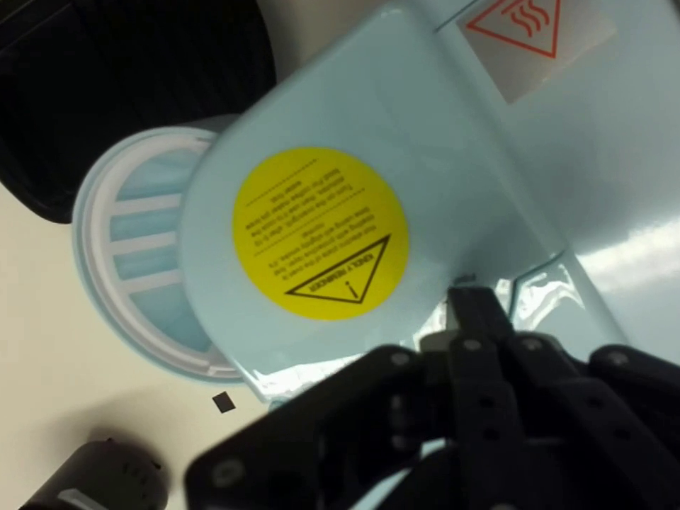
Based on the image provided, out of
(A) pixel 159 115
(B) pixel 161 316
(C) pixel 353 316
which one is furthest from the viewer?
(A) pixel 159 115

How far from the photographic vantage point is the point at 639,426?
0.088 metres

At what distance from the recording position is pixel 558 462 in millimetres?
89

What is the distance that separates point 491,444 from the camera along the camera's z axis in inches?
3.34

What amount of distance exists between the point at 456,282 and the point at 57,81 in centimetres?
38.2

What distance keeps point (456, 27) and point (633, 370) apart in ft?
0.352

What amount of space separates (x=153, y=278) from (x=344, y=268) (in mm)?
111

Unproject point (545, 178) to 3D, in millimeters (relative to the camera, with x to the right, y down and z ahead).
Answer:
(65, -24, 162)

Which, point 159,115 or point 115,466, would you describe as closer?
point 159,115

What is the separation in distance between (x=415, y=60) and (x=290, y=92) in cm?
4.1

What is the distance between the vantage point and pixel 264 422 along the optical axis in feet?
0.328

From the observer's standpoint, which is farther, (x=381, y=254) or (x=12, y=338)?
(x=12, y=338)

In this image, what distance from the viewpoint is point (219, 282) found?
0.203 metres

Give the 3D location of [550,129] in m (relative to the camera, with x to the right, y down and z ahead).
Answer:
(0.065, -0.039, 0.157)

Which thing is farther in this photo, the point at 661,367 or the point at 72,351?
the point at 72,351

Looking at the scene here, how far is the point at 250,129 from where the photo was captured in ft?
0.577

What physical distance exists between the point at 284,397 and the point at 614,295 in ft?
0.435

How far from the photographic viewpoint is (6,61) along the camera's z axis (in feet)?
1.385

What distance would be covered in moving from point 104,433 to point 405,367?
53.7 centimetres

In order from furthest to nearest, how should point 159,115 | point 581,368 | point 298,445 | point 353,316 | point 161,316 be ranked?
point 159,115 > point 161,316 > point 353,316 > point 581,368 > point 298,445

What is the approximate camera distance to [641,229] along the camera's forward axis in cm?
16.0

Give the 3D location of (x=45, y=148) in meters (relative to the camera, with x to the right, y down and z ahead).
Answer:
(-0.240, -0.087, 0.442)

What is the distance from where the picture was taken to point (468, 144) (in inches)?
6.31
